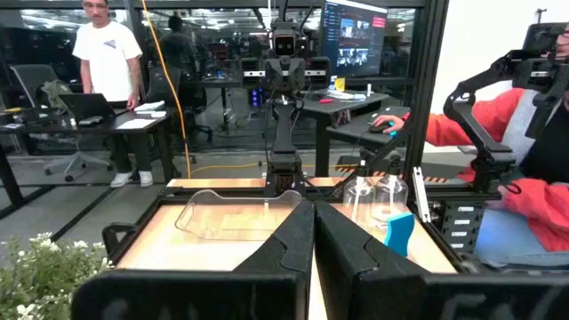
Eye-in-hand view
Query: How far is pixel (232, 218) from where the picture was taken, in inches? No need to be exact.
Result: Depth: 31 inches.
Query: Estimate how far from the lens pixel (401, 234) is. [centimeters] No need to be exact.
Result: Pixel (401, 234) sits about 59 centimeters away.
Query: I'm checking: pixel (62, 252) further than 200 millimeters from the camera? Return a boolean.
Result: True
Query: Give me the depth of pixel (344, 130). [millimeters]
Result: Its depth is about 1334 millimeters.
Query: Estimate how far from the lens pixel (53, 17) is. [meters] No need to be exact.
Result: I'd estimate 3.02 meters.
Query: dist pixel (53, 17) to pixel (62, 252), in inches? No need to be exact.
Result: Best guess: 151 inches.
